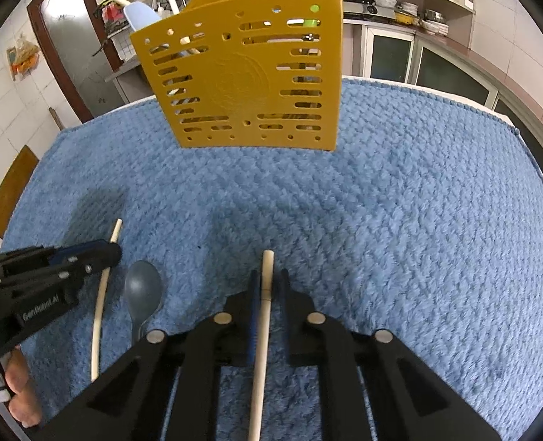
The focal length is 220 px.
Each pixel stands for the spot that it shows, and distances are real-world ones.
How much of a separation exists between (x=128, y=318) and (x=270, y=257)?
0.111 metres

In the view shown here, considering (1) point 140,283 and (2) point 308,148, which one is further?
(2) point 308,148

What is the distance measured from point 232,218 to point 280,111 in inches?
3.48

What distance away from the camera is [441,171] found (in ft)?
0.503

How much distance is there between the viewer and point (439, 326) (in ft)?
0.313

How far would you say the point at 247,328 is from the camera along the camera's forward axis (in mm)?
70

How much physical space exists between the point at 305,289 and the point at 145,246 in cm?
12.1

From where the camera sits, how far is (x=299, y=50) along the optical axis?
0.110 metres

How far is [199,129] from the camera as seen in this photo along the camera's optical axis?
18.2cm

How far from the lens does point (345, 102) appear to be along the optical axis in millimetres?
213

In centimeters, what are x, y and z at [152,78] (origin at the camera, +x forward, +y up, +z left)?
(13.3, 11.6, 9.7)

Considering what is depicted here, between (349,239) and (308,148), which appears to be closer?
(349,239)

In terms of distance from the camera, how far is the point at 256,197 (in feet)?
0.522

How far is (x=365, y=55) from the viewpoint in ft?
2.516

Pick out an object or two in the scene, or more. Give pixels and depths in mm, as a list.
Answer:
- grey spoon (141, 288): 122 mm
- yellow utensil holder (249, 84): 136 mm

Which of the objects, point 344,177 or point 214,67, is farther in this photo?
point 344,177

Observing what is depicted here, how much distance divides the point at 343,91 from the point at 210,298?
0.863 ft

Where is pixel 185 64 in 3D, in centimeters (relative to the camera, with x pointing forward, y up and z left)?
(12.3, 11.4, 6.2)
